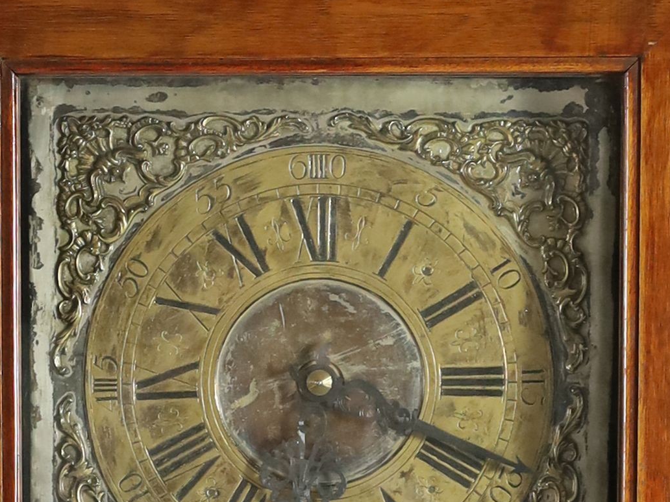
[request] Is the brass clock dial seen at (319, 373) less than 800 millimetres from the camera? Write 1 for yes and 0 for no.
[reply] 0
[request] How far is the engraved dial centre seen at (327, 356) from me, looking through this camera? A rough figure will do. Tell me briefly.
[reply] 1093 millimetres or so.
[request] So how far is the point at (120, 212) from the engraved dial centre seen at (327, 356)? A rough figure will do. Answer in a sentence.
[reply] It comes to 109 millimetres.
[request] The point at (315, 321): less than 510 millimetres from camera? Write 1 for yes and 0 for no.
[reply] 0
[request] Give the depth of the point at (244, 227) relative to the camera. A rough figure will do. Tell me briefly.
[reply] Approximately 1093 millimetres.
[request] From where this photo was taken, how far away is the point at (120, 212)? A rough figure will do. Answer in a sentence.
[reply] I'd say 1092 millimetres.
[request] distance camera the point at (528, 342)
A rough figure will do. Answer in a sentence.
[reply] I'd say 1091 millimetres.
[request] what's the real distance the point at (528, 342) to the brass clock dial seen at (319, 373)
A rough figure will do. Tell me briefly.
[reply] Around 92 millimetres, point to point.
